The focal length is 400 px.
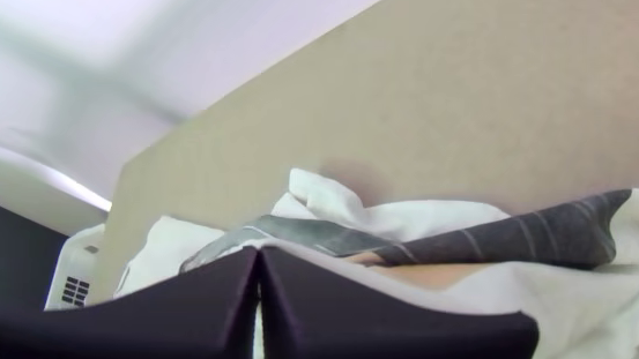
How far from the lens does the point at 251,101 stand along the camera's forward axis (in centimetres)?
50.8

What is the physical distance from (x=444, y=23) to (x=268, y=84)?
0.248m

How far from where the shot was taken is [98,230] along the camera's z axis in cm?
79.8

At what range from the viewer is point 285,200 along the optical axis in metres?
0.332

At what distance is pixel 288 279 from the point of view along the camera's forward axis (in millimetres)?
71

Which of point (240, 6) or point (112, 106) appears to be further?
point (112, 106)

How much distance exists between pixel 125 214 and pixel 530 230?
0.677 m

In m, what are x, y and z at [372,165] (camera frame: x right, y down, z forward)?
(0.043, -0.011, 0.323)

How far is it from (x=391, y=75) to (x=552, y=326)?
253 mm

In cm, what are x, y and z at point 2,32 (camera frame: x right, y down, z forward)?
(-56.5, -26.2, 51.1)

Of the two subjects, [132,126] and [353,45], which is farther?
[132,126]

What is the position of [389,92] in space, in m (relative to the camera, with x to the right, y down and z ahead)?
(0.063, -0.075, 0.341)

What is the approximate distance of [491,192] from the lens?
9.52 inches

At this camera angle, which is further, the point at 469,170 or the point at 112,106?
the point at 112,106

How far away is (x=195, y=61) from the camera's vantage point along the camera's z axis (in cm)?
60.5

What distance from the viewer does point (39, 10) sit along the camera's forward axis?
0.485m

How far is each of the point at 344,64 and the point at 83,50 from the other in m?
0.476

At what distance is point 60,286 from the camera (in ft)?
3.105

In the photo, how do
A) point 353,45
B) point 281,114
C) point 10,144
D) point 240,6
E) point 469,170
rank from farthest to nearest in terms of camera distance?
point 10,144 > point 240,6 > point 281,114 > point 353,45 > point 469,170

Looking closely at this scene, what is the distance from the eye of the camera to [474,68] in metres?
0.286

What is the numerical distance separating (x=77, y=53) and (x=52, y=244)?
1.211 metres

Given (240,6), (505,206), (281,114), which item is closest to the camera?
(505,206)

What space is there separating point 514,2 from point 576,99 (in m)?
0.109
